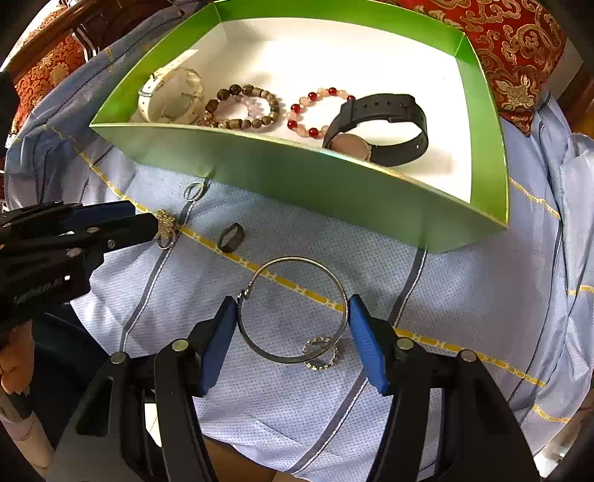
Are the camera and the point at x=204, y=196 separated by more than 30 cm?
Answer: No.
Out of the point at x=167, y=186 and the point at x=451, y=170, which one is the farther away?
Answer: The point at x=167, y=186.
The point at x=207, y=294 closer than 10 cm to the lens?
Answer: No.
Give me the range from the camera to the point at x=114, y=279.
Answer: About 14.4 cm.
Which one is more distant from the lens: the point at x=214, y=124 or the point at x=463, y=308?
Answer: The point at x=214, y=124.
